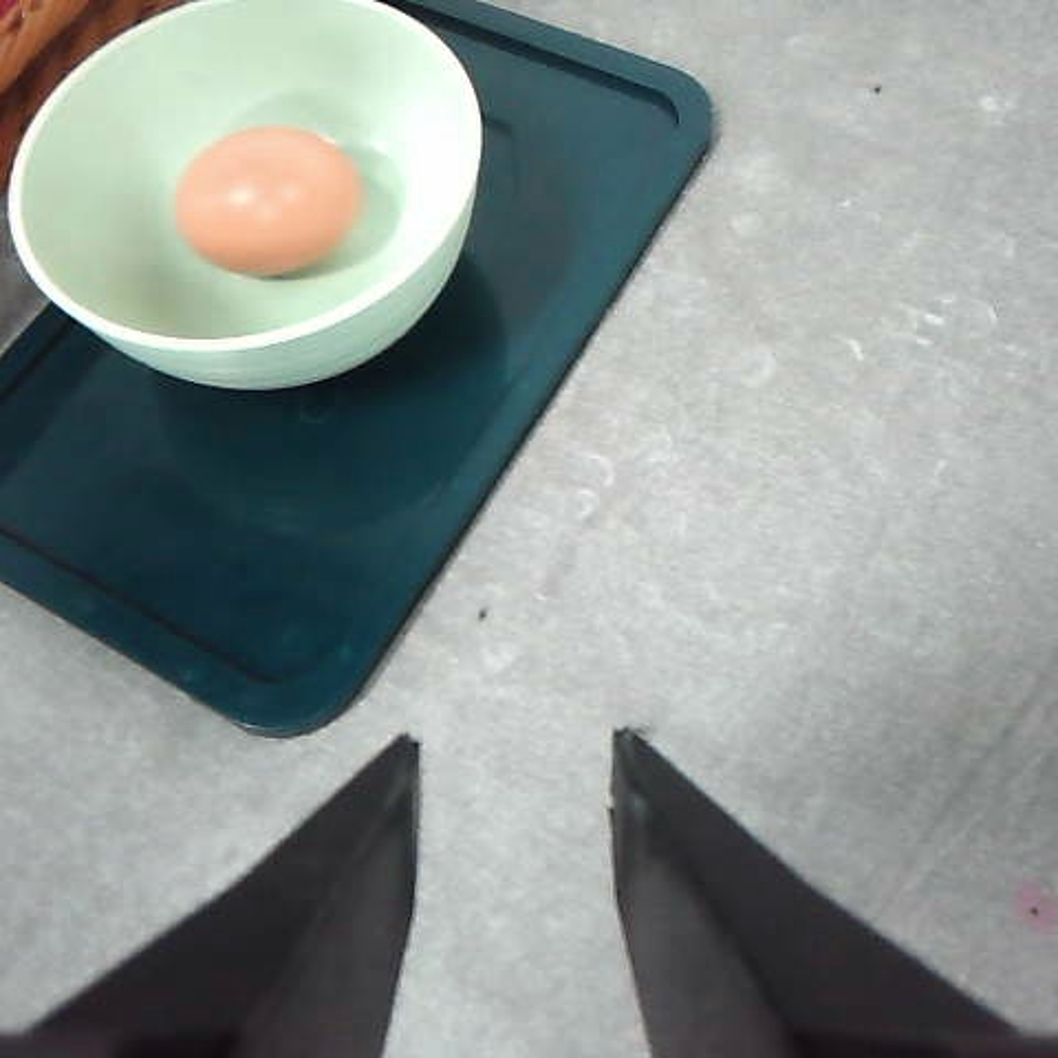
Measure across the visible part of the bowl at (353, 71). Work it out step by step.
Actual size ≈ 13.0 cm
Edge pixels: (9, 195), (472, 195)
Size in the image = 472 - 9 = 463 px
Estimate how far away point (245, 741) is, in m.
0.275
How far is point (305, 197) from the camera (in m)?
0.294
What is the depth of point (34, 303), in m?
0.344
